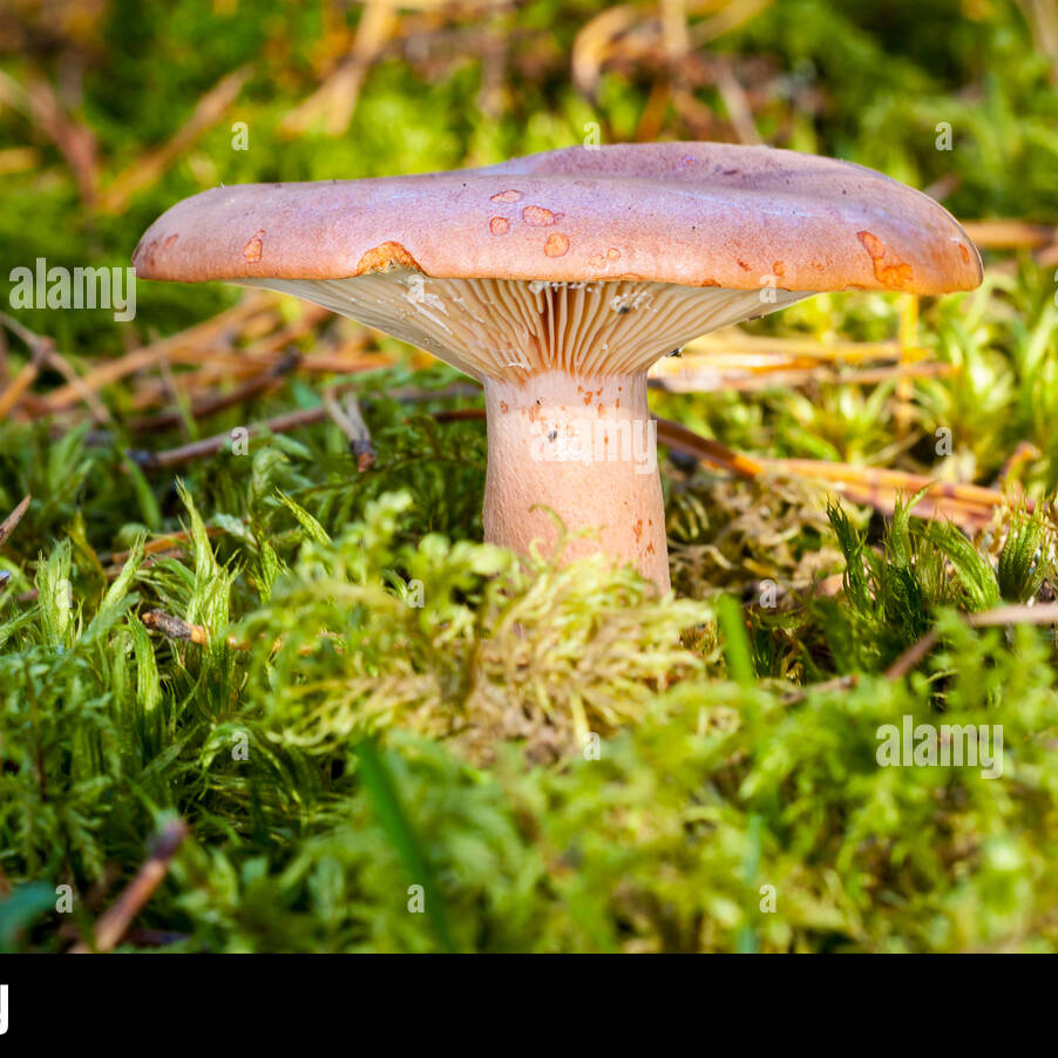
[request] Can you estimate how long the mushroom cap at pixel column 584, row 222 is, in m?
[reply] 0.07 metres.
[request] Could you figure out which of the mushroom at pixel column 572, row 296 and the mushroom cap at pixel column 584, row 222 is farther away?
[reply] The mushroom.
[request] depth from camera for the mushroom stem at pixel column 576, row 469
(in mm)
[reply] 156 millimetres.
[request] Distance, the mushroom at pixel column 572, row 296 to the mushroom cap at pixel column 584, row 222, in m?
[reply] 0.02 metres.
